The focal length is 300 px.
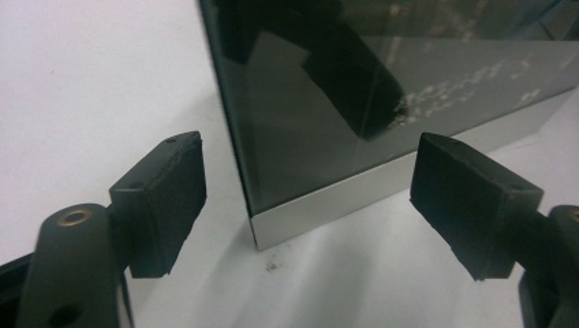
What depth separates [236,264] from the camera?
0.12 m

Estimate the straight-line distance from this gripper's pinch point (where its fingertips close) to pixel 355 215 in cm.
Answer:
4.3

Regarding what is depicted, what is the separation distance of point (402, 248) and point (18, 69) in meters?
0.23

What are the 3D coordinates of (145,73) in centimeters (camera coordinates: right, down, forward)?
(-8.3, -5.3, 17.0)

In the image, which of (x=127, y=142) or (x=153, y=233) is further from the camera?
(x=127, y=142)

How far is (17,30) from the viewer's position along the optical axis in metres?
0.18

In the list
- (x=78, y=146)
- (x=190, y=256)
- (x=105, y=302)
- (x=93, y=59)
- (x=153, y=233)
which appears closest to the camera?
(x=105, y=302)

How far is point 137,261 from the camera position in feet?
0.21

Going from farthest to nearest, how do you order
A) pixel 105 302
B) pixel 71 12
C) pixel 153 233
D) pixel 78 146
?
pixel 71 12
pixel 78 146
pixel 153 233
pixel 105 302

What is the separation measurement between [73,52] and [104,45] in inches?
0.70

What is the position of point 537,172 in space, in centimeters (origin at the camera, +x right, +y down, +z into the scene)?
(12.3, 0.4, 14.6)

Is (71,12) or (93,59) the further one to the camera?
(71,12)

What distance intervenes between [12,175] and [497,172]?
0.18 metres

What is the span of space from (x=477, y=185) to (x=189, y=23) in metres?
0.20

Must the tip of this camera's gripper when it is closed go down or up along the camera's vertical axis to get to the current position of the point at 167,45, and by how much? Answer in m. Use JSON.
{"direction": "up", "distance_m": 0.069}

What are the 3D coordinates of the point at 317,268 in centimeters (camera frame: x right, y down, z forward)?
(1.1, 4.1, 11.7)

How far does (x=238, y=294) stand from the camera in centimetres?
11.1

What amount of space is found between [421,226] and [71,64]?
0.681ft

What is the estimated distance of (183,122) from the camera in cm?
15.3

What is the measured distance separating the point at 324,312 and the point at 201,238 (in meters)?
0.06

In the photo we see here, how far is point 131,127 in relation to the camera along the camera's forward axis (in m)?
0.15

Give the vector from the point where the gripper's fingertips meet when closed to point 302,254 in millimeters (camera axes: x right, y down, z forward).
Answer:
(0, 41, 12)

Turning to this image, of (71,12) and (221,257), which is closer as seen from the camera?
(221,257)

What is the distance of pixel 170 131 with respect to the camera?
0.15 meters

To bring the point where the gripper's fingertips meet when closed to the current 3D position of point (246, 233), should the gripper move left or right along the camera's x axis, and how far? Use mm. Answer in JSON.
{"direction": "left", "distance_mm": 23}

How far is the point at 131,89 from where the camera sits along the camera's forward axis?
163 millimetres

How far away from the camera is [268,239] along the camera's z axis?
0.374 ft
